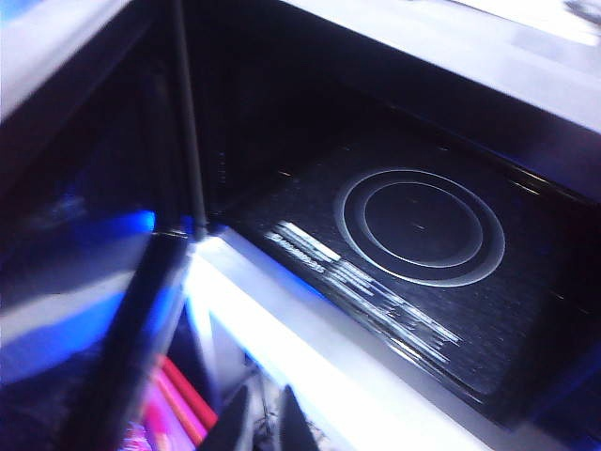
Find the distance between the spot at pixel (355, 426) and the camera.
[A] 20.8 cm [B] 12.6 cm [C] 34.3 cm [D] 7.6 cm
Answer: [C]
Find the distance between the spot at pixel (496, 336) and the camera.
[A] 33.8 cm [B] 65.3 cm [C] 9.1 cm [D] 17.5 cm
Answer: [A]
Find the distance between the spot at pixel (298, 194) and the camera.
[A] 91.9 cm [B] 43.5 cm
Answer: [B]
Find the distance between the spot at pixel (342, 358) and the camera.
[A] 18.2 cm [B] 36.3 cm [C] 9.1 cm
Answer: [B]
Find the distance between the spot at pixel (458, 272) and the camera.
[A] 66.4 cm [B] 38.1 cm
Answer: [B]
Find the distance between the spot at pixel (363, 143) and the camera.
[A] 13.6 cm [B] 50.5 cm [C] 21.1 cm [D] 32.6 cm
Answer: [B]
